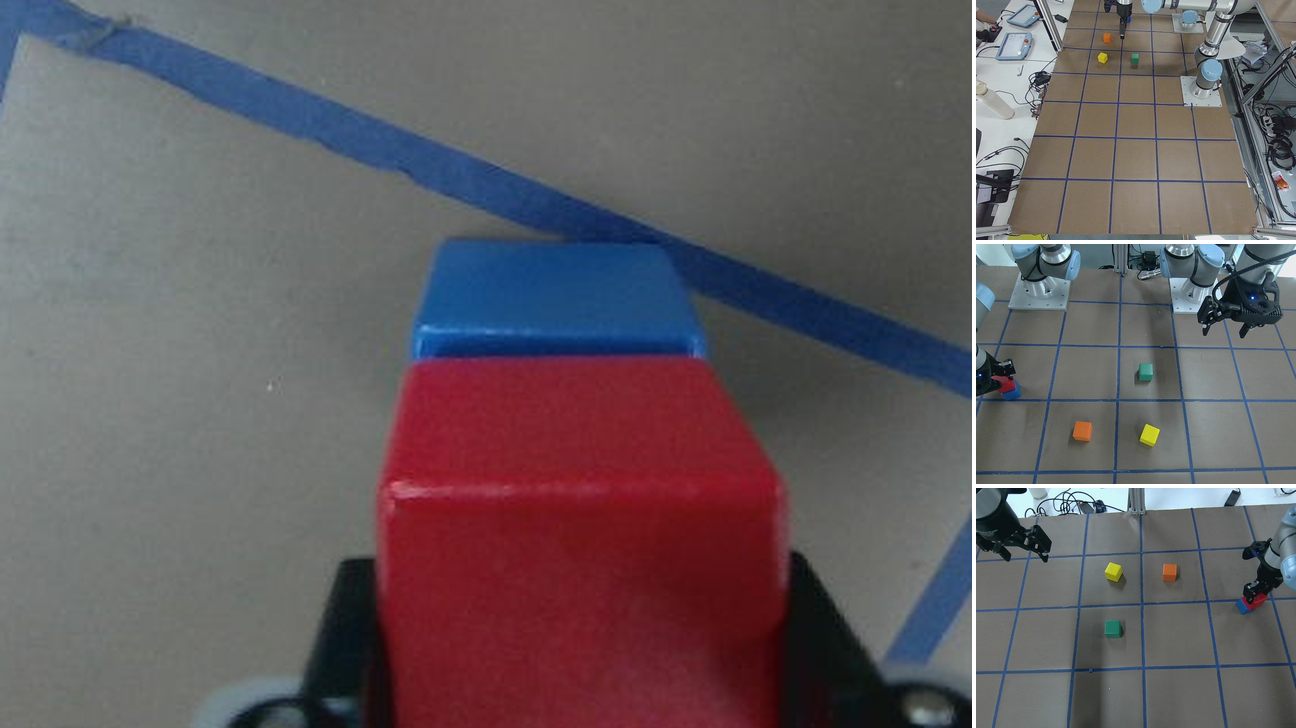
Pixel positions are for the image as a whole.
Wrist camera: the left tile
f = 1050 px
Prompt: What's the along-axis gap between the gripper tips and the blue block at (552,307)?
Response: ~2.8 cm

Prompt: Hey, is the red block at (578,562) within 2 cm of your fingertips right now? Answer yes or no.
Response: no

